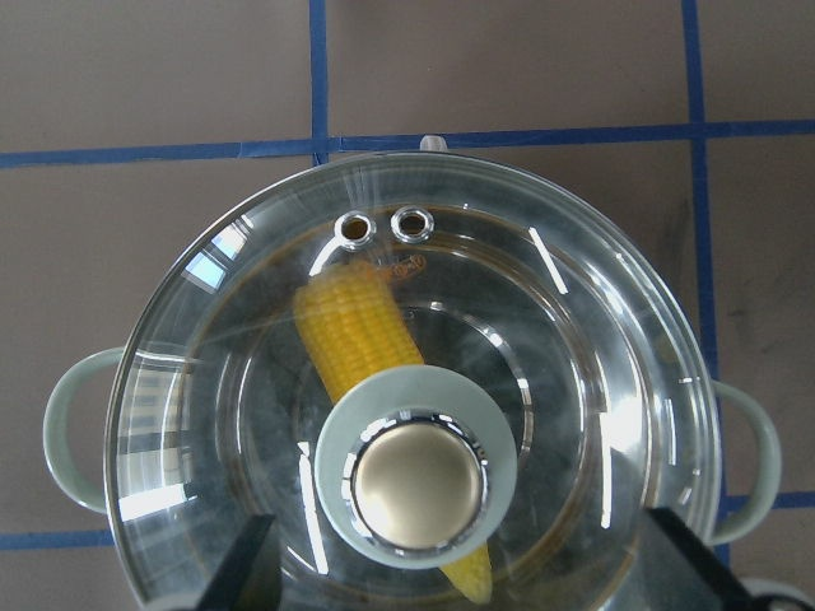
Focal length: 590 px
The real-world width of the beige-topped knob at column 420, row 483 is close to 1.4 in.
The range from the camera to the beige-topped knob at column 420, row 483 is 6.5 in.
